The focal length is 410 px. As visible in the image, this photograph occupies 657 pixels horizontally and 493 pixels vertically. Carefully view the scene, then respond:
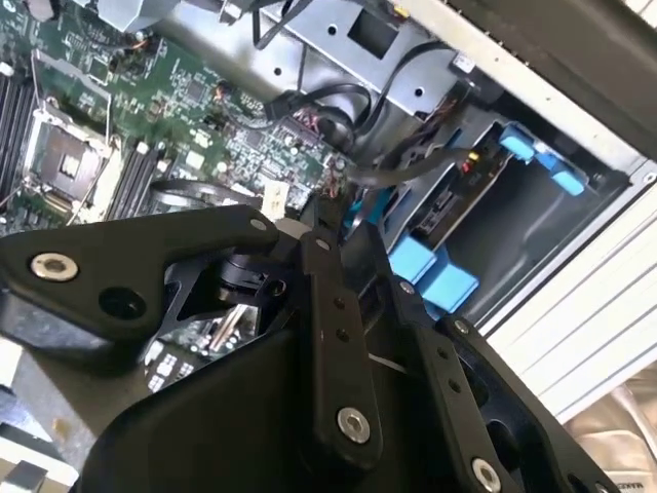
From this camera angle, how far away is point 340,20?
0.737 ft

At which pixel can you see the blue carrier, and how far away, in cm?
(423, 270), 22.6 cm

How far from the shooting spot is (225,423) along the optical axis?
0.204ft

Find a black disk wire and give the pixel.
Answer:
[411,165]

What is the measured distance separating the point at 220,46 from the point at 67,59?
12.4 cm

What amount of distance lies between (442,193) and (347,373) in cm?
16.2

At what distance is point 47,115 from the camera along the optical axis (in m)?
0.34

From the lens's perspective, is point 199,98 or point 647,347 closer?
point 199,98

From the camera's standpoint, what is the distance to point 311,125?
32.4cm

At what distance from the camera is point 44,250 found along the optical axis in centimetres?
6.8

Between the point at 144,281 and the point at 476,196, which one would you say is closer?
the point at 144,281

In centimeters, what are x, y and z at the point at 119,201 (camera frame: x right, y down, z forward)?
(-18.8, -3.9, 36.5)

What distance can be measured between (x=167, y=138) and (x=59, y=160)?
0.11 meters

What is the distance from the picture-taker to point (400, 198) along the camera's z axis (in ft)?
0.87

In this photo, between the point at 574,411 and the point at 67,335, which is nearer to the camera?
the point at 67,335

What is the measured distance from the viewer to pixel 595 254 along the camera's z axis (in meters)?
0.38

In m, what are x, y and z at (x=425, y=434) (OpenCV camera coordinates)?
(0.018, 0.034, 0.073)

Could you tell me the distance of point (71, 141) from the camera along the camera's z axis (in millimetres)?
349

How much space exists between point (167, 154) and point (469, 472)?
34.7 cm
